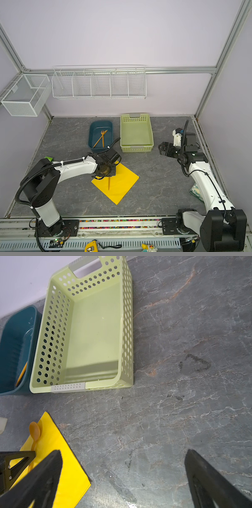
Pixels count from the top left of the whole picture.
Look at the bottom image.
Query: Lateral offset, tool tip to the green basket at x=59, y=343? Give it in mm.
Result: For the green basket at x=59, y=343: 160 millimetres left.
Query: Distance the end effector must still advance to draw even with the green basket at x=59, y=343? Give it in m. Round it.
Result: About 0.30 metres along the axis.
